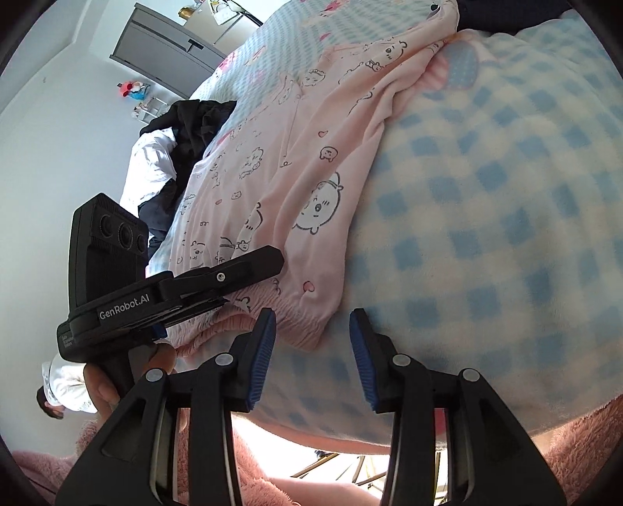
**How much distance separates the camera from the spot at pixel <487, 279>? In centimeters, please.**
8.0 centimeters

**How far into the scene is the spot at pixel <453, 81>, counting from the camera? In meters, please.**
0.109 meters

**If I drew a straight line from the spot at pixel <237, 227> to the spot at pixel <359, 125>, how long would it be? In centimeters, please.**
13.9 centimeters

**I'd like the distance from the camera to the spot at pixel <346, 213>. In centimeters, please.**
13.2 centimeters

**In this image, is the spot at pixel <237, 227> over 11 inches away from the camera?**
No

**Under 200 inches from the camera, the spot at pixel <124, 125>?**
Yes

